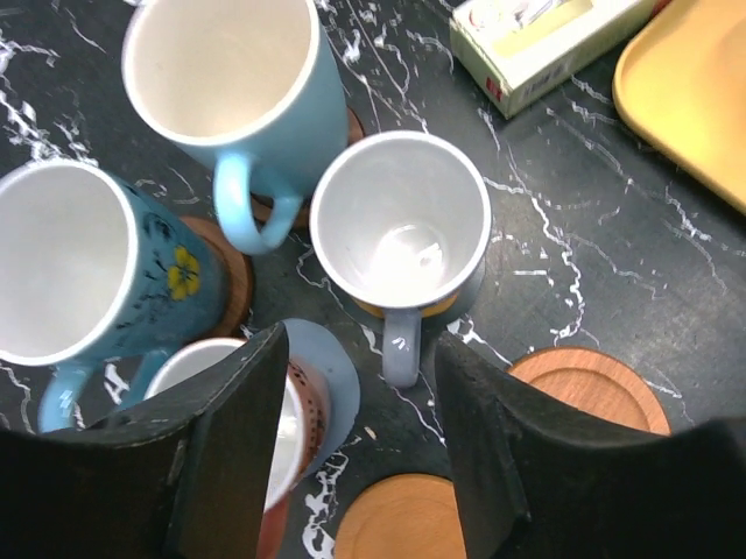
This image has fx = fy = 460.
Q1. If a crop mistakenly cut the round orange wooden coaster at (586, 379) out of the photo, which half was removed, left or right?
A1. right

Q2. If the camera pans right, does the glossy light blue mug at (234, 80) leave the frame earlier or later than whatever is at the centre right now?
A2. earlier

